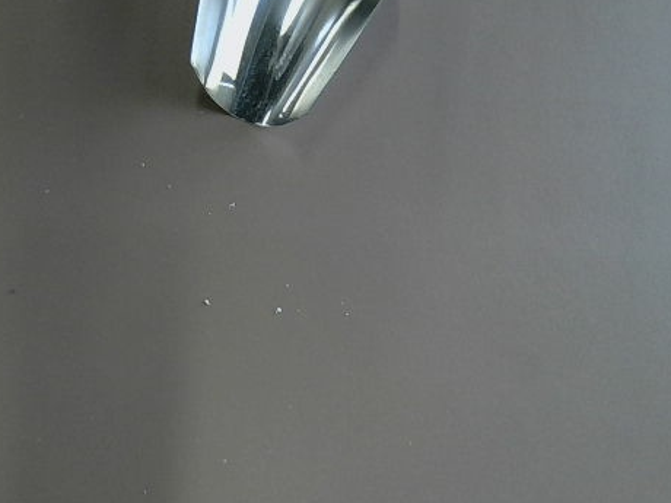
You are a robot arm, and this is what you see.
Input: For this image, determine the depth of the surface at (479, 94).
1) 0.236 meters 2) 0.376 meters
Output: 2
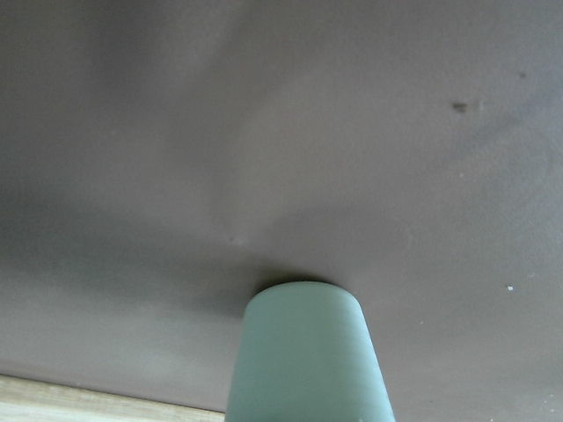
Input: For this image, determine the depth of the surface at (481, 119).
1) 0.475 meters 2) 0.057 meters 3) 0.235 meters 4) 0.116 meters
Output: 4
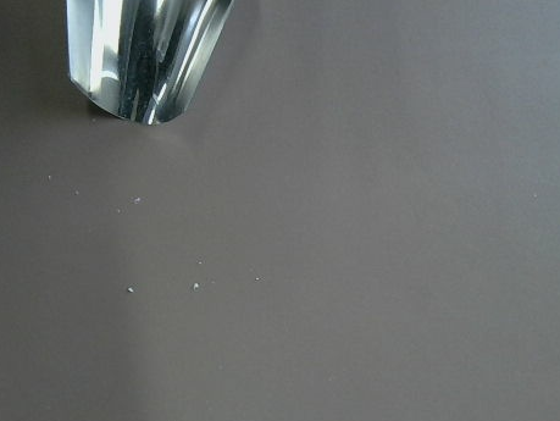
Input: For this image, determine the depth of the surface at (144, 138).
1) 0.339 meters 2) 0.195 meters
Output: 1
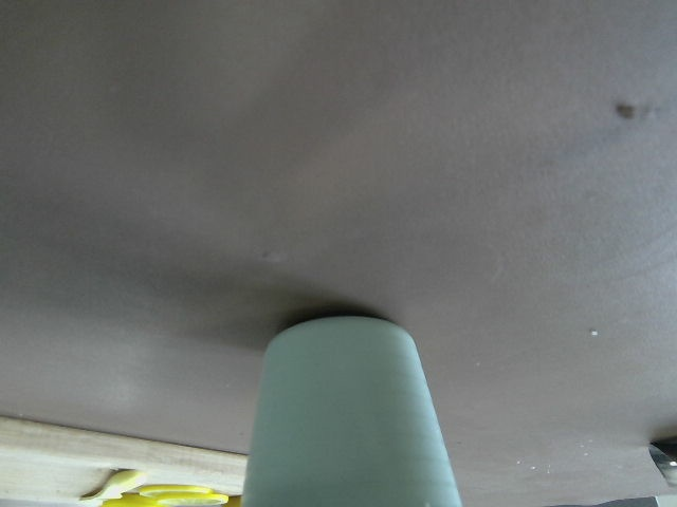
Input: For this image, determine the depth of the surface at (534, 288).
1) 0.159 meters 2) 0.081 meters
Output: 1
